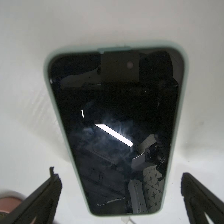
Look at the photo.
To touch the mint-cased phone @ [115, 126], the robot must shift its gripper 0.5 centimetres to the left, 3.9 centimetres up and 1.1 centimetres forward.
